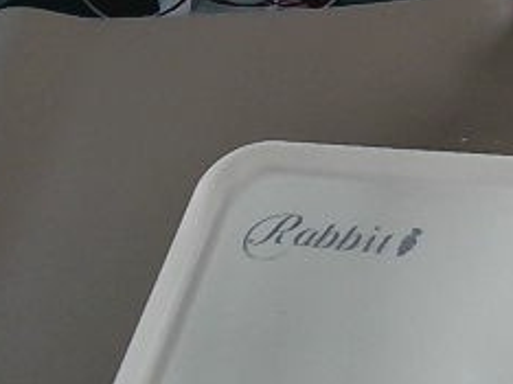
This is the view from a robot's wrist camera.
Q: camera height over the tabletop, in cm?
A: 38.7
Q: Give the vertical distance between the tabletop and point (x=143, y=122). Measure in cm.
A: 0.0
